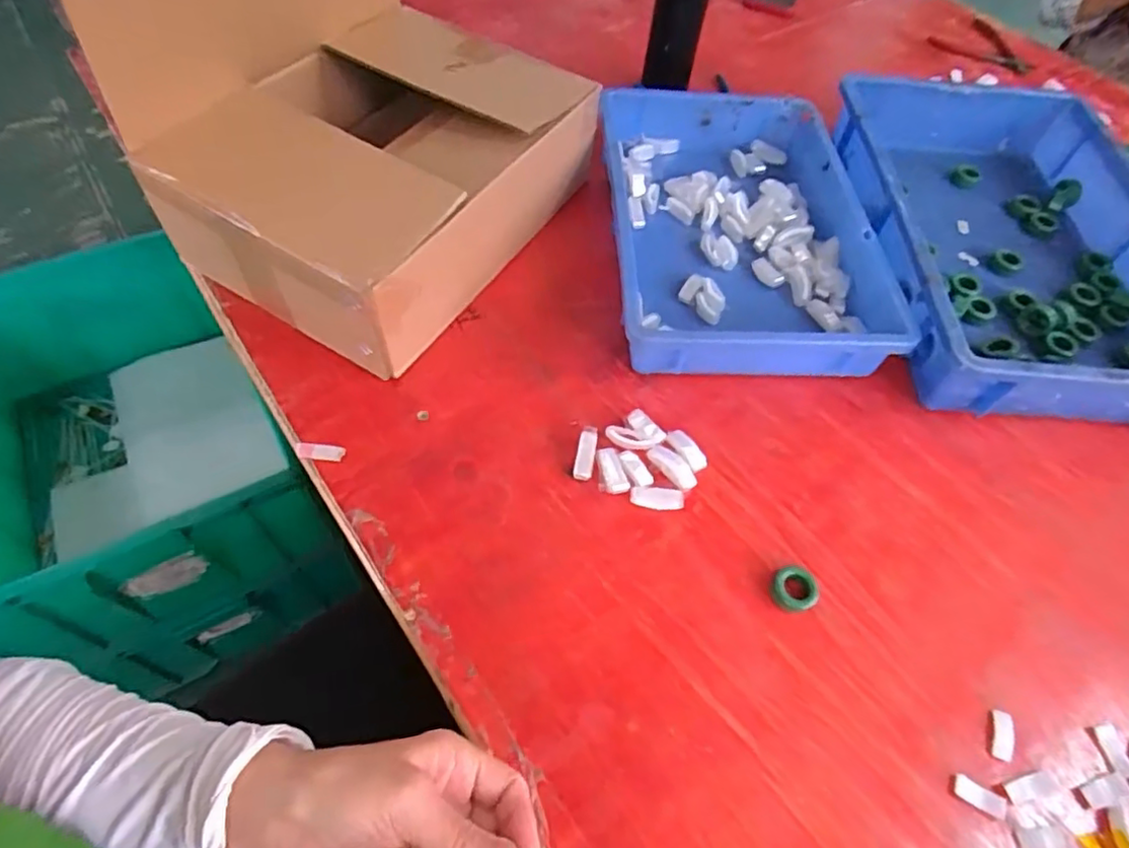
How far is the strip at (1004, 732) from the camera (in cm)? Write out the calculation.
Endpoints: (1003, 711), (1002, 761)
True span ~ 3.2 cm
Span in pixels = sqrt((1003 - 1002)**2 + (761 - 711)**2) = 50 px
Focal length ~ 630 px
Depth = focal length * true span / span in pixels = 630 * 3.2 / 50 = 40.3 cm
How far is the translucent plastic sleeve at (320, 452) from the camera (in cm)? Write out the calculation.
Endpoints: (294, 449), (345, 454)
True span ~ 4.0 cm
Span in pixels = sqrt((345 - 294)**2 + (454 - 449)**2) = 51 px
Depth = focal length * true span / span in pixels = 630 * 4.0 / 51 = 49.4 cm
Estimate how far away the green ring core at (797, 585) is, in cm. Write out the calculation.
Endpoints: (769, 589), (818, 589)
True span ~ 3.5 cm
Span in pixels = 818 - 769 = 49 px
Depth = focal length * true span / span in pixels = 630 * 3.5 / 49 = 45.0 cm
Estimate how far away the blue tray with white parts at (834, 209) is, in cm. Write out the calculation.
Endpoints: (621, 315), (913, 317)
True span ~ 29.3 cm
Span in pixels = sqrt((913 - 621)**2 + (317 - 315)**2) = 292 px
Depth = focal length * true span / span in pixels = 630 * 29.3 / 292 = 63.2 cm
